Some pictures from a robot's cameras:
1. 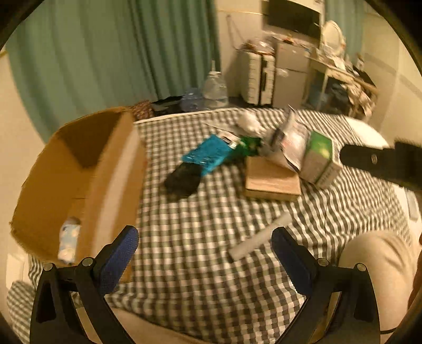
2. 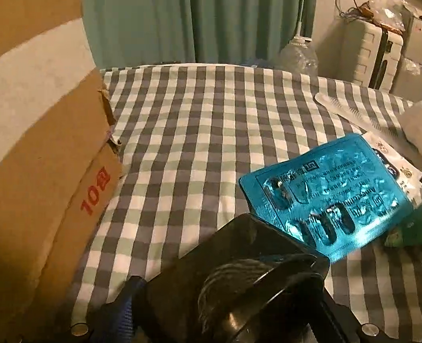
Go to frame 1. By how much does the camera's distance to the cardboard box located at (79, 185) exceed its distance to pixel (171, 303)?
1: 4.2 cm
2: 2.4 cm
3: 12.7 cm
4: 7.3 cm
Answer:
3
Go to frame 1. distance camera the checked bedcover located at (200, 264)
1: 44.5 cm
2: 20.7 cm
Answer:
2
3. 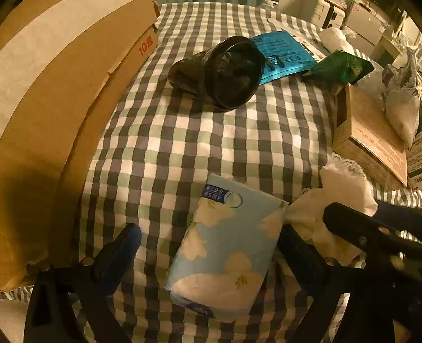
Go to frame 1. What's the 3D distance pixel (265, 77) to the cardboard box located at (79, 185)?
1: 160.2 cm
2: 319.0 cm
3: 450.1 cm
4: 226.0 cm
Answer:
1
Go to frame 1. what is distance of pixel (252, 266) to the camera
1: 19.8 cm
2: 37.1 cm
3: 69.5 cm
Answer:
1
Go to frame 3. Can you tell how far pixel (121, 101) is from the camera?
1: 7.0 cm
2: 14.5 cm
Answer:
2
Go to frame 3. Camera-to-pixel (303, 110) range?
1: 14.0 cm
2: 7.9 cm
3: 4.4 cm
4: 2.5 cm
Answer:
1
